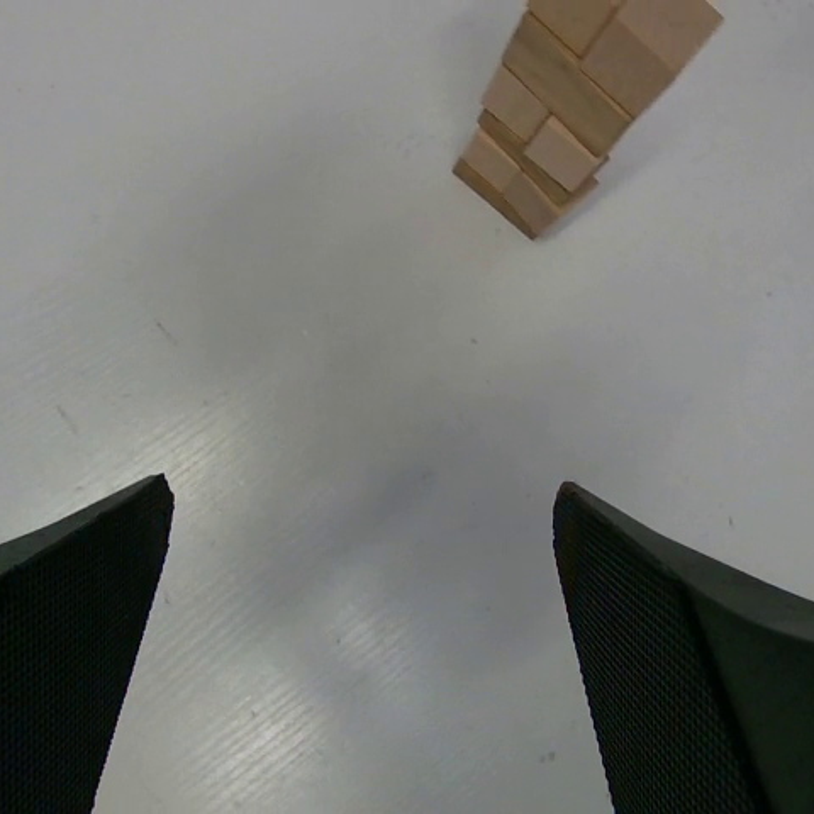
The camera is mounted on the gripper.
How far to the left or right of where the gripper is pointing is the small cube at (553, 148)?
Answer:
7.8 cm right
If the hand keeps moving straight where it points, how far until the fingertips are level with the small cube at (553, 148)?
Answer:
19.6 cm
What is the separation between the fingertips and the block at (509, 100)?
Answer:
21.8 cm
